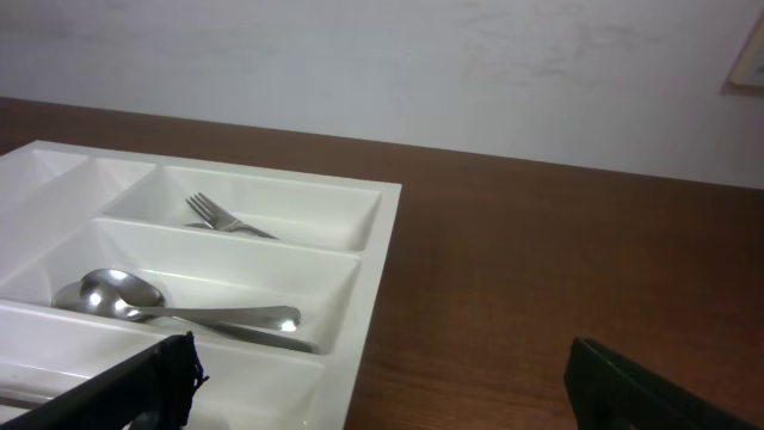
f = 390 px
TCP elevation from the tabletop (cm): 18
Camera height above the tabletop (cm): 26
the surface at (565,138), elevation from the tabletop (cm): 4
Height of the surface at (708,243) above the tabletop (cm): 0
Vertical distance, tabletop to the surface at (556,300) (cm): 0
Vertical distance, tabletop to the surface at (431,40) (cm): 16
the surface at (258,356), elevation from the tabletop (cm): 5
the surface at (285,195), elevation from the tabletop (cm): 4
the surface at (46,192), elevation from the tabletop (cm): 5
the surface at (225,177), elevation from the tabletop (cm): 5
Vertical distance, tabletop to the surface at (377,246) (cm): 5
